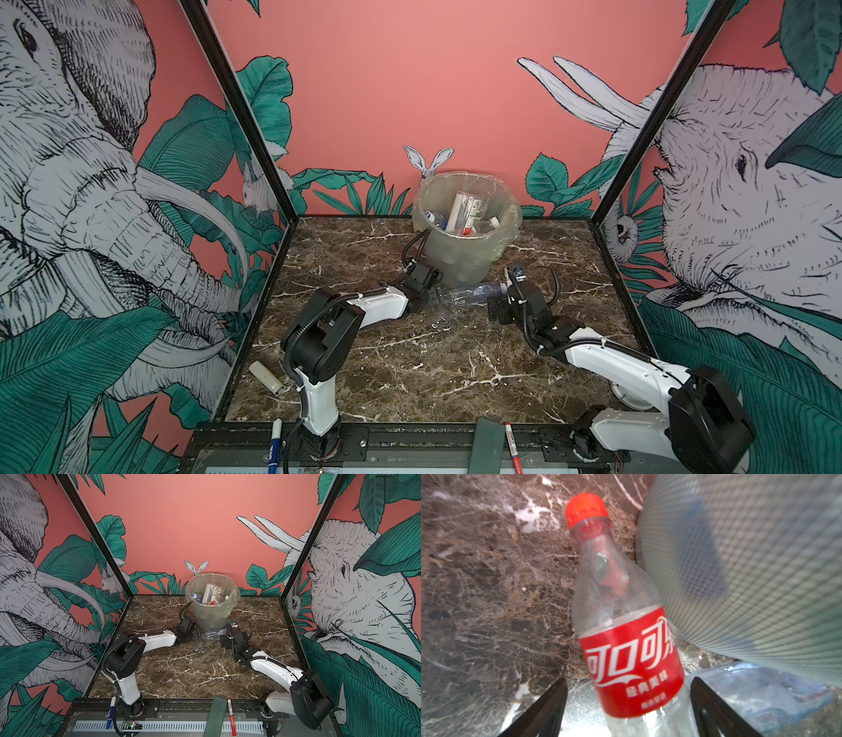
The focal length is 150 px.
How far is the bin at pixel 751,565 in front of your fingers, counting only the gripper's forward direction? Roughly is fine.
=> around 0.01 m
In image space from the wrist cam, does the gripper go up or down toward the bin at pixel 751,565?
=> up
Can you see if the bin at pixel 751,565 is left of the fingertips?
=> no
